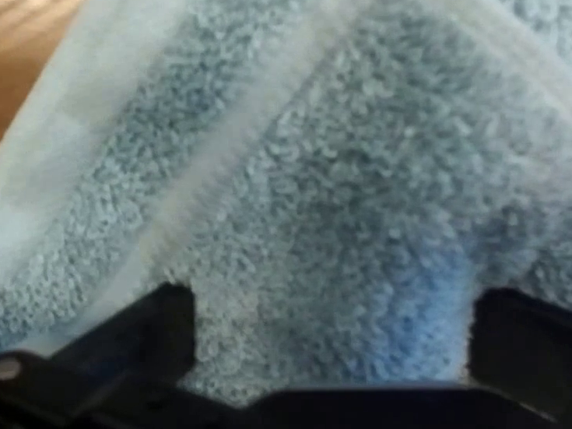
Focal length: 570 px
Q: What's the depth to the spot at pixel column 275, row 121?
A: 12.8 centimeters.
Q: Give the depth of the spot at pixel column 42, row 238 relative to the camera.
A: Around 13.4 centimeters.
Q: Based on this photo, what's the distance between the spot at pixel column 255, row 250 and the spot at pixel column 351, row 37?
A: Around 5.2 centimeters.
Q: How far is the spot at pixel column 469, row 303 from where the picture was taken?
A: I'd estimate 14.1 centimeters.
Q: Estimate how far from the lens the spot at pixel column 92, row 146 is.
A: 13.0 centimeters or so.
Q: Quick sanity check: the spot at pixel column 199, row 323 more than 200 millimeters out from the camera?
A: no
